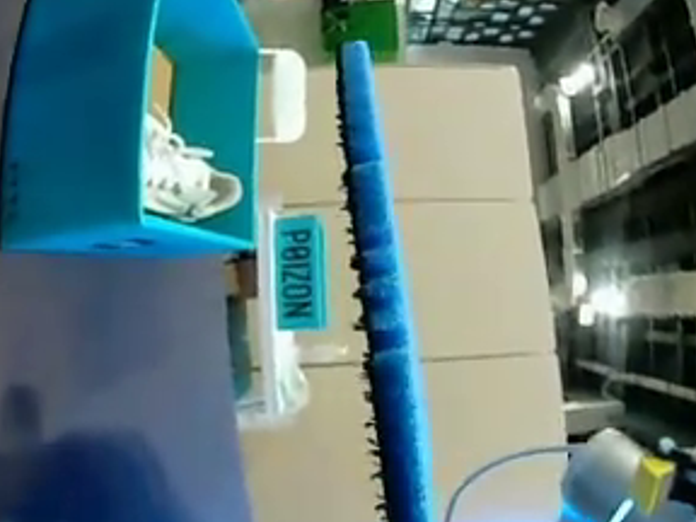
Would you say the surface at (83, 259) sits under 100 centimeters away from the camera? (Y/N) Y
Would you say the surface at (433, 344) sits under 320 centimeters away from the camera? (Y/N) Y
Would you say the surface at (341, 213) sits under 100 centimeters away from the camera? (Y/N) N
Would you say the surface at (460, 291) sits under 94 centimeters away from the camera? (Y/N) N
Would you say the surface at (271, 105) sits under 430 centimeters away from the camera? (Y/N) Y
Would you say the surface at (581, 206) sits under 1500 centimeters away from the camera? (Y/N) Y
